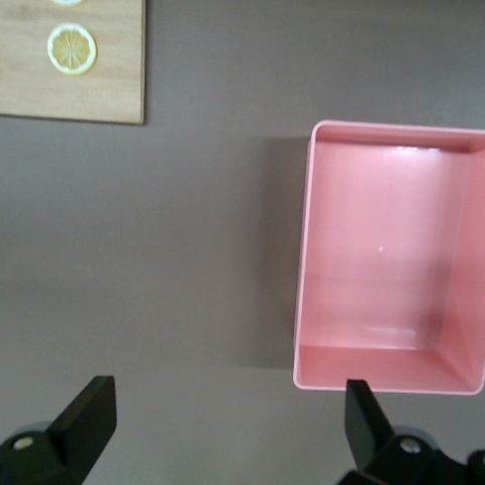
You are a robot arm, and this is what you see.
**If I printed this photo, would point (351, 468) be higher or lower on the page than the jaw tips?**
lower

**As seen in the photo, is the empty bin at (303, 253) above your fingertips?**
yes

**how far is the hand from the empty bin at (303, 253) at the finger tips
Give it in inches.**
11.7 inches

